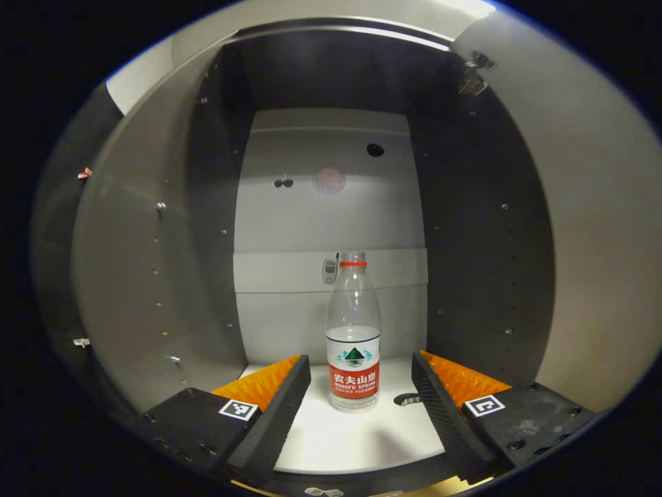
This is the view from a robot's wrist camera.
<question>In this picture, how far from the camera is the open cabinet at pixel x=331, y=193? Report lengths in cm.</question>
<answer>~40.0 centimeters</answer>
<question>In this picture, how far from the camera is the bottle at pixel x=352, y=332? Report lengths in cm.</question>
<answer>~22.0 centimeters</answer>
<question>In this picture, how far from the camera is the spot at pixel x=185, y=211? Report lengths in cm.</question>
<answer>~21.2 centimeters</answer>
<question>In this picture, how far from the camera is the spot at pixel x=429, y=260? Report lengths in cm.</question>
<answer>~38.5 centimeters</answer>
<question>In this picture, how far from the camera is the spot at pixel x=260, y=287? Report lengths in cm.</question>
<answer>~36.9 centimeters</answer>
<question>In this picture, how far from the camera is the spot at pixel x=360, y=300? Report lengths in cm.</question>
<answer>~23.3 centimeters</answer>
